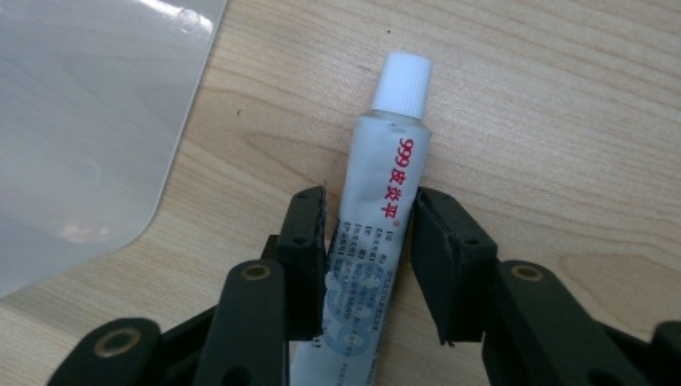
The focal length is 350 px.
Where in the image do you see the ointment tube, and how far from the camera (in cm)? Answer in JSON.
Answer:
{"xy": [378, 200], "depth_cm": 8.1}

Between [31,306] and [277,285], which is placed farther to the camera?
[31,306]

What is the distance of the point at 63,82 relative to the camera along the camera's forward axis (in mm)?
118

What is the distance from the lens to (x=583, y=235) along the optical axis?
110mm

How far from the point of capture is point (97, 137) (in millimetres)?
119

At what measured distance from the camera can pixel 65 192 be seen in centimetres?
12.2

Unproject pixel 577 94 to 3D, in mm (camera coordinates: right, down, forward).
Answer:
(73, -30, 106)

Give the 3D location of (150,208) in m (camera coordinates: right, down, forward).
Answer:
(-0.066, 0.005, 0.120)

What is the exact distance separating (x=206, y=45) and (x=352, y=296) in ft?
0.298

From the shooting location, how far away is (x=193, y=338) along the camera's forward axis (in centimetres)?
6.4

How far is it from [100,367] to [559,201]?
122 mm

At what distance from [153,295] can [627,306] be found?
159 mm

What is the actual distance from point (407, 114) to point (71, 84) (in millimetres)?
113

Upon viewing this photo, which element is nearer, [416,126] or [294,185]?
[416,126]

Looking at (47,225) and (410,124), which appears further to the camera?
(47,225)

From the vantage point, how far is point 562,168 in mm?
108

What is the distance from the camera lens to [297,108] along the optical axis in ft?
0.372

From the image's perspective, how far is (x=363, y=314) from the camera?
0.282ft
